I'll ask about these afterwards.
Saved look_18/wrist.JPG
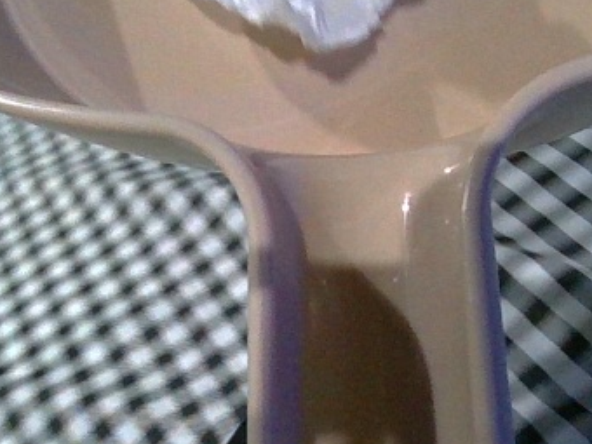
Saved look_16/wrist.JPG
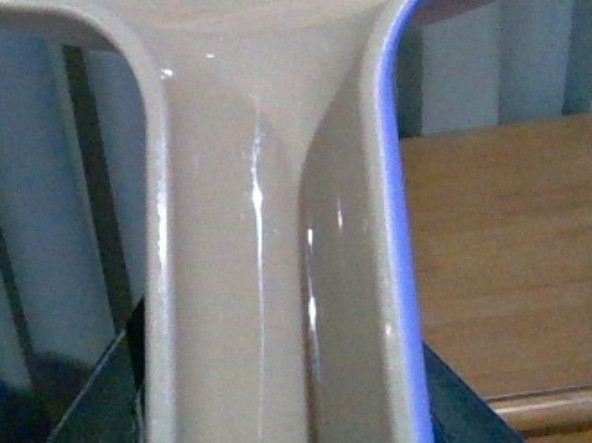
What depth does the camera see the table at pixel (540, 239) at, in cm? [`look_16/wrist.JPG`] 64.7 centimeters.
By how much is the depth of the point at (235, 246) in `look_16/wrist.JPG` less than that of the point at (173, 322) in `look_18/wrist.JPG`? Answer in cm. 26.7 centimeters.
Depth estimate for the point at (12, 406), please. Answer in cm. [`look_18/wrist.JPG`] 35.6 centimeters.
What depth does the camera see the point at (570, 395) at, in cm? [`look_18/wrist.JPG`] 25.7 centimeters.
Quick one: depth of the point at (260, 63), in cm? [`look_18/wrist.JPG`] 16.5 centimeters.
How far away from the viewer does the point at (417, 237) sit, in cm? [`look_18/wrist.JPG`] 9.4 centimeters.
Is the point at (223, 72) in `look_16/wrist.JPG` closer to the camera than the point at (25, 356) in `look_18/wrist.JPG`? Yes.
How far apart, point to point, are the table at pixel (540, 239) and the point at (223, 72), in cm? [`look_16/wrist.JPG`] 58.8 centimeters.
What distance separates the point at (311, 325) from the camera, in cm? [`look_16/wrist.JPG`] 9.0 centimeters.
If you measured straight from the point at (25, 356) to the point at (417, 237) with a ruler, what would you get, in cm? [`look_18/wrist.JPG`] 33.8 centimeters.
